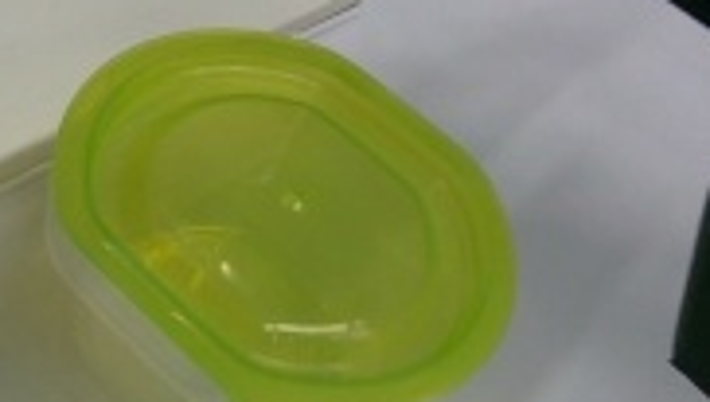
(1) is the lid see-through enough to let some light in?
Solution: yes, it's translucent
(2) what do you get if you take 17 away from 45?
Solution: 45 minus 17 is 28.
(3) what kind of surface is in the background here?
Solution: a plain, pale surface
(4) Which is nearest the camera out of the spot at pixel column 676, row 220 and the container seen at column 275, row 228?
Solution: The container seen at column 275, row 228 is nearer the lens.
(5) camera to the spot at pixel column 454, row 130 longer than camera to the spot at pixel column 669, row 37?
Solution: no
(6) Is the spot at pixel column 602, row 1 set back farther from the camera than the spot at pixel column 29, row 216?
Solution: yes
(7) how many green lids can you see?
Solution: there's just one green lid.
